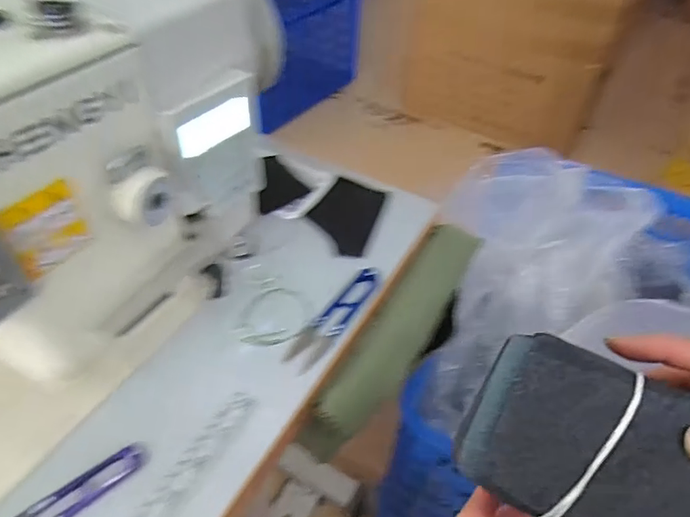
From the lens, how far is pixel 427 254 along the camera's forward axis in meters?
0.505

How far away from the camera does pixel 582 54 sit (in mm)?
1632

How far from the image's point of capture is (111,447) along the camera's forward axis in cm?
34.3

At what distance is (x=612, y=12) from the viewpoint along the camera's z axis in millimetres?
1567

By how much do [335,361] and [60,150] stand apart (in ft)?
0.805

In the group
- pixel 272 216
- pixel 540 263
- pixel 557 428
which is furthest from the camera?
pixel 540 263

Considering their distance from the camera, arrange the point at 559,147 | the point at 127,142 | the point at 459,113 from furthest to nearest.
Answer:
the point at 459,113 → the point at 559,147 → the point at 127,142

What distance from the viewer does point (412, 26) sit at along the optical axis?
1935mm

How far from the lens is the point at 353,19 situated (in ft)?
6.506

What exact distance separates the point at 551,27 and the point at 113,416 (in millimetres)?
1810

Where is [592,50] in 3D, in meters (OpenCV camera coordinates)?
(0.803, -0.673, 1.607)

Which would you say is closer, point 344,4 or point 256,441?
point 256,441

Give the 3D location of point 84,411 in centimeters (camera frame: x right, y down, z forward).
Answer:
(-19.1, 11.1, 36.2)

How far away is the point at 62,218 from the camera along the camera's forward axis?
301 millimetres

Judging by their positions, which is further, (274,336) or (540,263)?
(540,263)

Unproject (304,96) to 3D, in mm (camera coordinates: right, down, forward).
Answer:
(-172, -679, 2079)

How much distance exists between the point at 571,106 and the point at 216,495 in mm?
1772

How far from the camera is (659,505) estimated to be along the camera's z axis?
188 mm

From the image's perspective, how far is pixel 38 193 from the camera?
282mm

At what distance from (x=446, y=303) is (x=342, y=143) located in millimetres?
1811

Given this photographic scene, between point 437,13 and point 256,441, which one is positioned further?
point 437,13

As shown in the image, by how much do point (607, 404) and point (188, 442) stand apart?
275 millimetres

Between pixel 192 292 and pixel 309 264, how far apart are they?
4.26 inches
